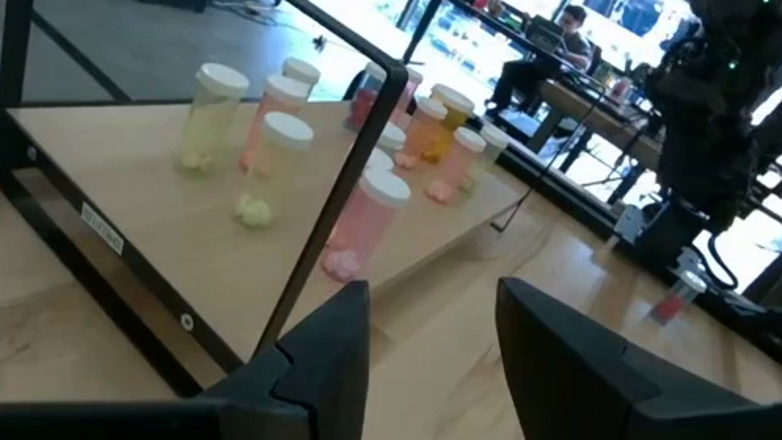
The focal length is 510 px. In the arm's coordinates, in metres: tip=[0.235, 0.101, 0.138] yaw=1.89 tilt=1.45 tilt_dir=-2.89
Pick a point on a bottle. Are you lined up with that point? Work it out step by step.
Bottle: at (222, 84)
Where the gripper would land if it went straight down: below the image
Offset right in the image ≈ -0.091 m
Offset up in the image ≈ 0.194 m
Image right, in the arm's axes = (cos(yaw), sin(yaw)) = (cos(1.89), sin(1.89)) = (-0.314, 0.949)
Image up, in the arm's axes = (-sin(yaw), cos(yaw)) = (-0.949, -0.314)
Move = offset right * image right + offset up * image up = -0.091 * (-0.314, 0.949) + 0.194 * (-0.949, -0.314) = (-0.156, -0.147) m
Goal = tip + move = (0.235, 0.101) + (-0.156, -0.147) = (0.079, -0.046) m
Length of the move = sqrt((-0.156)^2 + (-0.147)^2) = 0.214 m
Lined up (within 0.02 m)? 0.214 >= 0.02, so no
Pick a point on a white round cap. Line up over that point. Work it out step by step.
White round cap: at (383, 184)
Where the gripper would land if it went straight down: below the image
Offset right in the image ≈ 0.009 m
Offset up in the image ≈ 0.153 m
Image right, in the arm's axes = (cos(yaw), sin(yaw)) = (cos(1.89), sin(1.89)) = (-0.314, 0.949)
Image up, in the arm's axes = (-sin(yaw), cos(yaw)) = (-0.949, -0.314)
Move = offset right * image right + offset up * image up = 0.009 * (-0.314, 0.949) + 0.153 * (-0.949, -0.314) = (-0.148, -0.040) m
Goal = tip + move = (0.235, 0.101) + (-0.148, -0.040) = (0.087, 0.061) m
Length of the move = sqrt((-0.148)^2 + (-0.040)^2) = 0.153 m
Lined up to begin with (within 0.02 m)? 0.153 >= 0.02, so no
